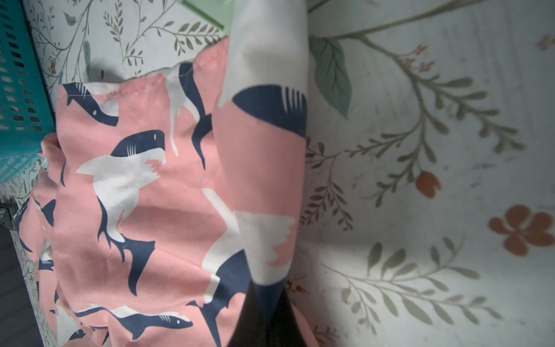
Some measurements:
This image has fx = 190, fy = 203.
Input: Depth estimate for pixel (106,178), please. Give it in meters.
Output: About 0.161 m from the camera.
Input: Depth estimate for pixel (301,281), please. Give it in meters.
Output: About 0.119 m from the camera.
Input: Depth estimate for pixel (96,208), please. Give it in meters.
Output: About 0.171 m from the camera.
